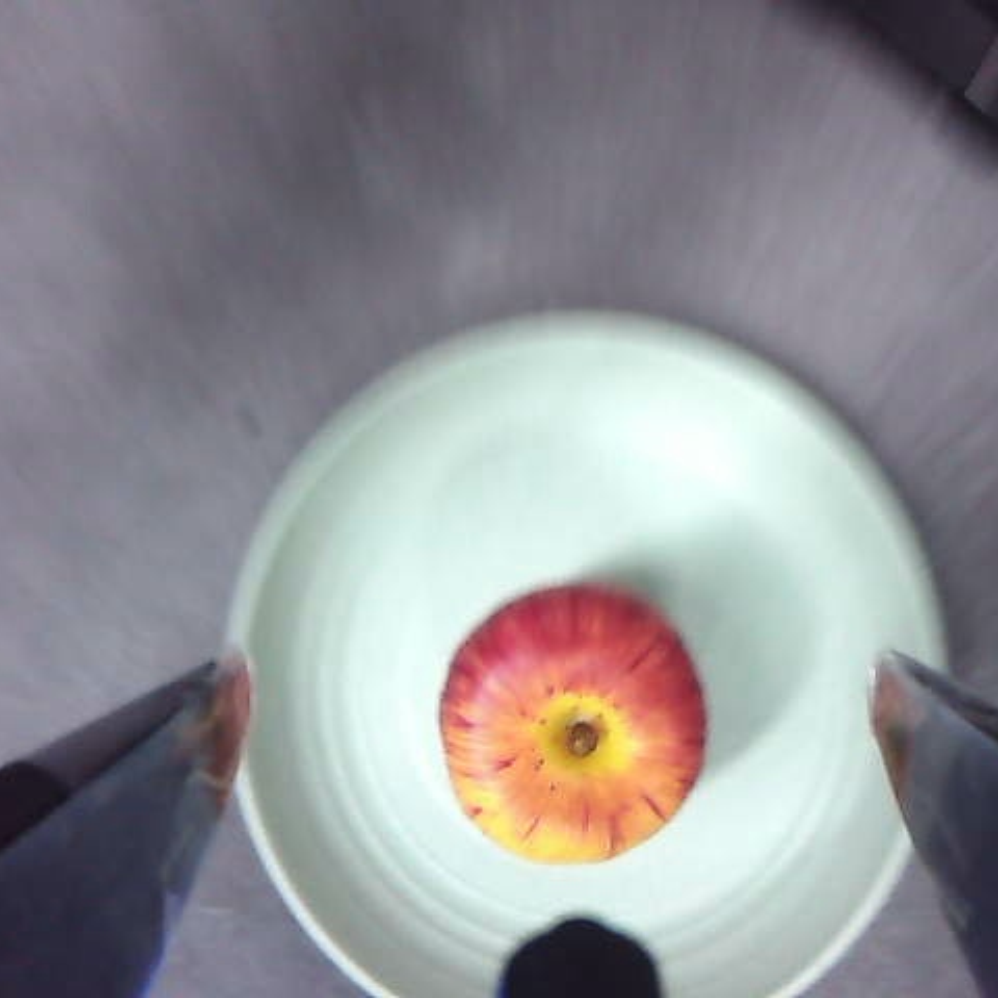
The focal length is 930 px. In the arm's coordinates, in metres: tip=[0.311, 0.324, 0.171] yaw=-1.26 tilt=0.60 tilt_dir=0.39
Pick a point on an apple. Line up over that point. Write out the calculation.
Apple: at (574, 722)
Going straight down, the gripper lands at: (581, 689)
Error right in the image ≈ -0.001 m
Error up in the image ≈ -0.008 m
Image right, in the arm's axes = (cos(yaw), sin(yaw)) = (cos(-1.26), sin(-1.26)) = (0.306, -0.952)
Image up, in the arm's axes = (-sin(yaw), cos(yaw)) = (0.952, 0.306)
Move = error right · image right + error up · image up = -0.001 · (0.306, -0.952) + (-0.008) · (0.952, 0.306) = (-0.008, -0.001) m
New position = tip + move = (0.311, 0.324) + (-0.008, -0.001) = (0.303, 0.323) m
Length of the move = √((-0.008)² + (-0.001)²) = 0.008 m
Lined up before moving (within 0.02 m)? 0.008 < 0.02, so yes
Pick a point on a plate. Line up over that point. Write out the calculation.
Plate: at (508, 481)
Going straight down, the gripper lands at: (581, 689)
Error right in the image ≈ -0.024 m
Error up in the image ≈ 0.062 m
Image right, in the arm's axes = (cos(yaw), sin(yaw)) = (cos(-1.26), sin(-1.26)) = (0.306, -0.952)
Image up, in the arm's axes = (-sin(yaw), cos(yaw)) = (0.952, 0.306)
Move = error right · image right + error up · image up = -0.024 · (0.306, -0.952) + 0.062 · (0.952, 0.306) = (0.052, 0.042) m
New position = tip + move = (0.311, 0.324) + (0.052, 0.042) = (0.363, 0.366) m
Length of the move = √(0.052² + 0.042²) = 0.067 m
Lined up before moving (within 0.02 m)? 0.067 ≥ 0.02, so no
